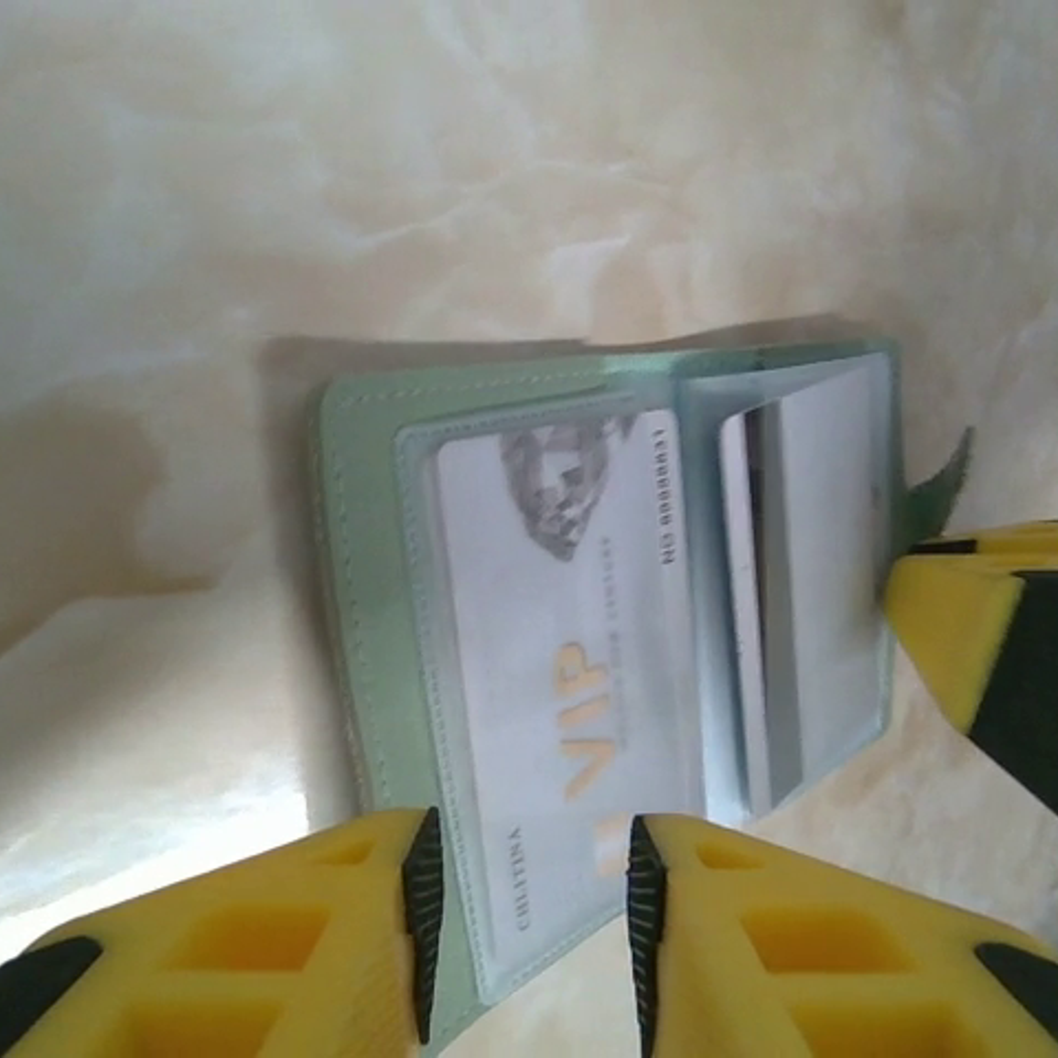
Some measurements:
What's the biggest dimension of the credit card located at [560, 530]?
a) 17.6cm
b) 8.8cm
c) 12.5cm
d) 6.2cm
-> b) 8.8cm
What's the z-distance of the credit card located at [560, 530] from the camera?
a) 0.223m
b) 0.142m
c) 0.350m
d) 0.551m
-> b) 0.142m
